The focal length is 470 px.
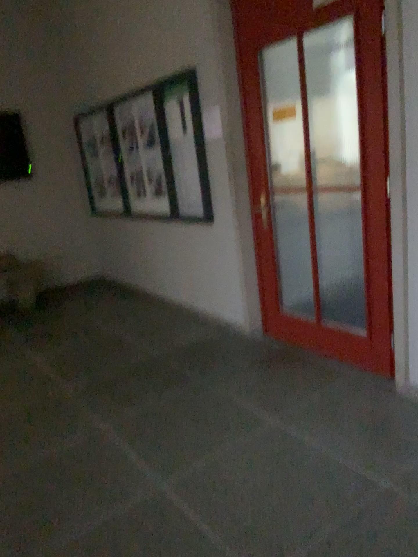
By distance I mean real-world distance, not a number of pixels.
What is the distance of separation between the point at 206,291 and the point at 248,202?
0.99 meters

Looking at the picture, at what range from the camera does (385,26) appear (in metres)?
2.19

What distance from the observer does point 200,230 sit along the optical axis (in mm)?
3857

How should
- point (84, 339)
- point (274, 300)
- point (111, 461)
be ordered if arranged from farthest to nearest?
point (84, 339)
point (274, 300)
point (111, 461)

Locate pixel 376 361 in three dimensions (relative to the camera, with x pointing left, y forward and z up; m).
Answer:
(-0.98, 2.72, -0.52)

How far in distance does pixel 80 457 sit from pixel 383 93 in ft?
7.78

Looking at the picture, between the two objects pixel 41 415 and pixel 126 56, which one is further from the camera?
pixel 126 56

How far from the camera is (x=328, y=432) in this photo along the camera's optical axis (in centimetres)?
232

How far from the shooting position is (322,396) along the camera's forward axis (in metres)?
2.67

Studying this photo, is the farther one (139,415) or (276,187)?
(276,187)

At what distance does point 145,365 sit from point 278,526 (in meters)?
1.78

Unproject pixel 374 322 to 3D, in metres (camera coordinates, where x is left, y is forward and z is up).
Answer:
(-0.94, 2.65, -0.28)

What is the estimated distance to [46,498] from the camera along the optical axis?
83.7 inches

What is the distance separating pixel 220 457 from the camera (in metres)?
2.24

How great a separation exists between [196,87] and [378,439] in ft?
8.59

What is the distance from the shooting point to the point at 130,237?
4.96m

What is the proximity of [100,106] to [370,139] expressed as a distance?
10.7ft

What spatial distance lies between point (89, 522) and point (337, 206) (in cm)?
207

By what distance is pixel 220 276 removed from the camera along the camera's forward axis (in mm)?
3760

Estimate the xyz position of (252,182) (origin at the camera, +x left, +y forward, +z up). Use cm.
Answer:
(-31, 327, 63)

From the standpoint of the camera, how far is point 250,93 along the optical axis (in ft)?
10.1

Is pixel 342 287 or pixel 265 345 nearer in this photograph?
pixel 342 287

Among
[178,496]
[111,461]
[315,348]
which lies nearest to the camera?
[178,496]
